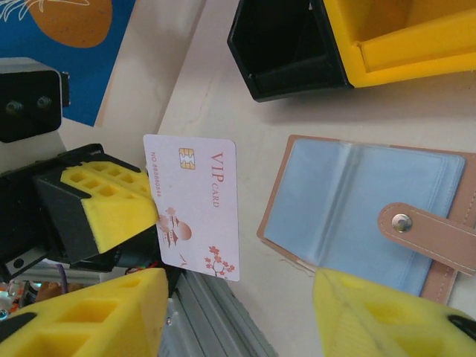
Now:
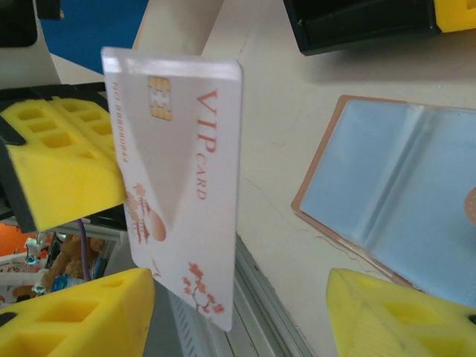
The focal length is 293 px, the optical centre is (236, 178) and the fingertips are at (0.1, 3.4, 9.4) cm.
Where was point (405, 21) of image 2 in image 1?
[327, 79]
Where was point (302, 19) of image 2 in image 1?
[251, 74]
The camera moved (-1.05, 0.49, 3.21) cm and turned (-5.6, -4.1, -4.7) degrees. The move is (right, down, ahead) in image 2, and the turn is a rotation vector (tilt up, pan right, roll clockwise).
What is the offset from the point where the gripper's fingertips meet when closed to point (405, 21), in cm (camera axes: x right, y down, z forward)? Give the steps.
Match in image 1: (327, 79)
Lens distortion: small
Without the rotation = (327, 79) rotated by (5.6, 4.1, 4.7) degrees = (364, 52)
Disparity in x = 364 - 405 = -41 px
Pixels from centre = 364 - 236 = 128 px
Depth = (focal length * move right - pixels from centre * move ahead) / disparity = (293 * (-1.05) - 128 * 3.21) / (-41) = (-307.65 - 410.88) / (-41) = -718.53 / (-41) = 17.5 cm
Right of the camera: about 10.2 cm
Down from the camera: about -9.5 cm
Offset = (right, down, depth) - fingertips = (10.2, -9.5, 17.5) - (0.1, 3.4, 9.4) = (10.1, -12.9, 8.1) cm
Between the fingers? no
